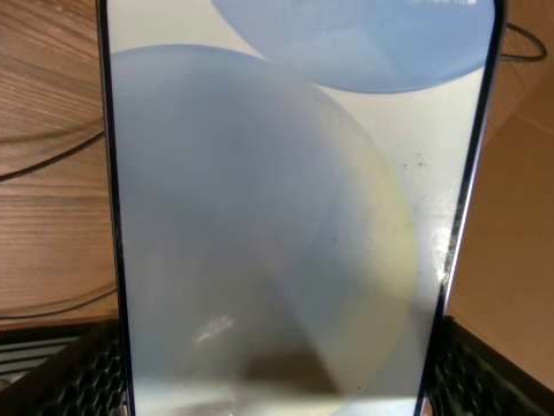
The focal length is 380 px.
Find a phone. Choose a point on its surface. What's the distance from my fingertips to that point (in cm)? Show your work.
Where the fingertips would meet: at (262, 341), depth ≈ 9.5 cm
Phone: at (294, 108), depth ≈ 7.1 cm
Ahead = object depth − fingertip depth = 7.1 − 9.5 = -2.4 cm
Right of the fingertips ≈ 0.6 cm
Down from the fingertips ≈ -5.3 cm
Total distance = √(ahead² + right² + down²) = √((-2.4)² + 0.6² + (-5.3)²) = 5.8 cm
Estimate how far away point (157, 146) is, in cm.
7.2
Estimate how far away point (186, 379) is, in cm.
8.9
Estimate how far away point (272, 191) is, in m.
0.076
